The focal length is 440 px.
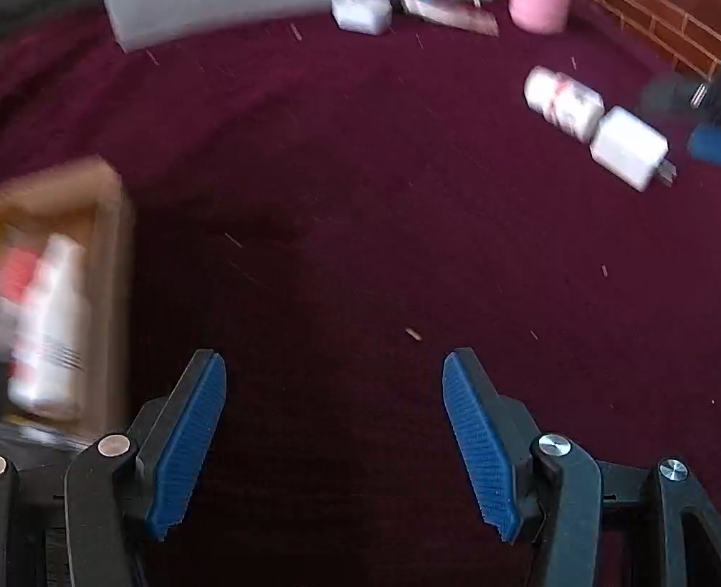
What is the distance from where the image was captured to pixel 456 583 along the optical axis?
13.6 cm

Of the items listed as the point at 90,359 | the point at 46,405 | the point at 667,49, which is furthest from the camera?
the point at 667,49

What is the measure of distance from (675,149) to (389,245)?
268 mm

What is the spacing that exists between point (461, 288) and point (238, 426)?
0.12 m

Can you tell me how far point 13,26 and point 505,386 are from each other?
163.1cm

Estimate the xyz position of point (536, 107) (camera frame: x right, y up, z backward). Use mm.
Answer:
(134, 134, -288)

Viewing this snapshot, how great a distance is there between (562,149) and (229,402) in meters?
0.26

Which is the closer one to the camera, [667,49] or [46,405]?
[46,405]

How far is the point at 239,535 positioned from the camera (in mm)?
146

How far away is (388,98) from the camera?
0.987ft

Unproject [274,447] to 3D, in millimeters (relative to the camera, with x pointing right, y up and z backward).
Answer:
(-33, -62, -166)

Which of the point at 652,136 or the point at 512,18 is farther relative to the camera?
the point at 512,18

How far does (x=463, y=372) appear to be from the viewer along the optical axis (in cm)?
10.5

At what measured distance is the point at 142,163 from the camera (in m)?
0.26

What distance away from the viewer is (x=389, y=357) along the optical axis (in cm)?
19.0

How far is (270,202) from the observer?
0.792 ft

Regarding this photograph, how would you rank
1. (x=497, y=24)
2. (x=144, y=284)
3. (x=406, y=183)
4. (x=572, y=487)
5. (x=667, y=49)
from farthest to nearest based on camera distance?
(x=667, y=49)
(x=497, y=24)
(x=406, y=183)
(x=144, y=284)
(x=572, y=487)

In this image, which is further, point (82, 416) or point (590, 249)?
point (590, 249)

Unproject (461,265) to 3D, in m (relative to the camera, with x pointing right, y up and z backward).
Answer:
(0.051, 0.014, -0.217)

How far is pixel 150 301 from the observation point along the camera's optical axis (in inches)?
8.01

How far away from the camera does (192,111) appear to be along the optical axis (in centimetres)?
29.4

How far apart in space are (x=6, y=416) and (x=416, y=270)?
0.21 m

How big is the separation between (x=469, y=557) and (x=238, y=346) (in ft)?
0.44
